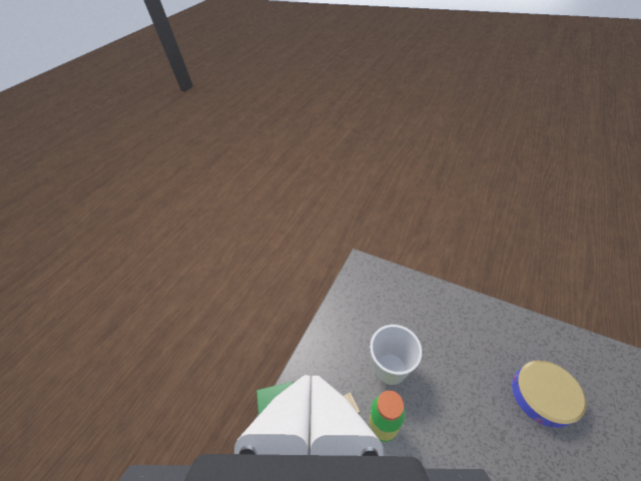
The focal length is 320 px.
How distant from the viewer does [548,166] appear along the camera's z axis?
6.012 ft

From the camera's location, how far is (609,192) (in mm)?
1664

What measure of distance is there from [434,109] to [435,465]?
2375mm

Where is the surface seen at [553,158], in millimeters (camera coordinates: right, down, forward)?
(1366, -479, 1874)

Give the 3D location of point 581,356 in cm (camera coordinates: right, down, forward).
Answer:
(41.9, 18.6, 51.3)

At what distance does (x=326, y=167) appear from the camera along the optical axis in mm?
1998

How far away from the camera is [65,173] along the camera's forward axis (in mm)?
2197

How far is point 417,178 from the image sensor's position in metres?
1.860

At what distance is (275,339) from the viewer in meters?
1.300

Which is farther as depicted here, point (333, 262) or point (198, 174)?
point (198, 174)

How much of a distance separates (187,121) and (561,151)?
2596mm

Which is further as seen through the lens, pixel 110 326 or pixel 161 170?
pixel 161 170

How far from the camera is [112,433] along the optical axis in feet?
3.694

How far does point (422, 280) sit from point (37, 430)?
1.462m

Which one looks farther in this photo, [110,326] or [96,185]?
[96,185]

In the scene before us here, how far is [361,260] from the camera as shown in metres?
0.671

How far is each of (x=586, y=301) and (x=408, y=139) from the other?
132.7cm
